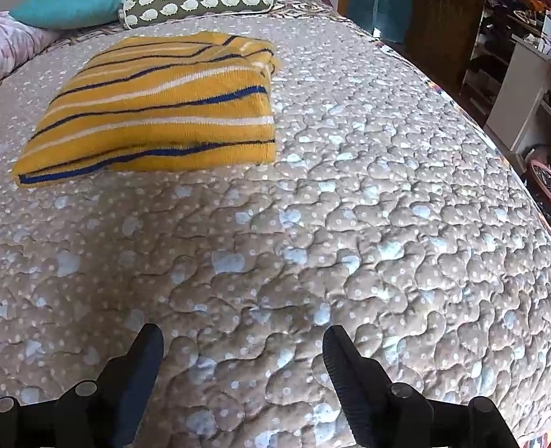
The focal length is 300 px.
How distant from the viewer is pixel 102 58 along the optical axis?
251 millimetres

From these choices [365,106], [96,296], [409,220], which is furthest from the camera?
[365,106]

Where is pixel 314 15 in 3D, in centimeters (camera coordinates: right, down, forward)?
(13.5, -63.4, 74.9)

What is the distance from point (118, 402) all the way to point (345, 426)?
0.111m

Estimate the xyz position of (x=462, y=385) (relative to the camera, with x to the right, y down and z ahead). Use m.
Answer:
(0.113, 0.089, 0.132)

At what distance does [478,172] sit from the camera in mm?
260

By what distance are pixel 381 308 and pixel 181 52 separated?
0.900 feet

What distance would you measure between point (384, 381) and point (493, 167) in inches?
12.39

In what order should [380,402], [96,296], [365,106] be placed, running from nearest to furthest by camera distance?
[380,402] → [96,296] → [365,106]

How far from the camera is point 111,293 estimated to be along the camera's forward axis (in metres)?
0.149

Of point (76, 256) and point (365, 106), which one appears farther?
point (365, 106)

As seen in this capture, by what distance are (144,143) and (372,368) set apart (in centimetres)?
19.6

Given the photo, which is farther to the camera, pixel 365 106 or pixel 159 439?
pixel 365 106

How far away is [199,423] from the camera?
0.116 meters

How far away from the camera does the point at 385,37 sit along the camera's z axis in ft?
9.139

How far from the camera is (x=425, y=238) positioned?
0.194 meters

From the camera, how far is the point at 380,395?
7.1cm

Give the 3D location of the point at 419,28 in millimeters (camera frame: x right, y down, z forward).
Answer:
(1514, -2009, 2342)

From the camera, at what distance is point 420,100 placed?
0.356m

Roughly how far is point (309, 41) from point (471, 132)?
14.10 inches

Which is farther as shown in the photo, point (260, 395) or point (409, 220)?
point (409, 220)

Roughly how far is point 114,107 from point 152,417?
0.696ft

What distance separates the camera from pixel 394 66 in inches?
17.99
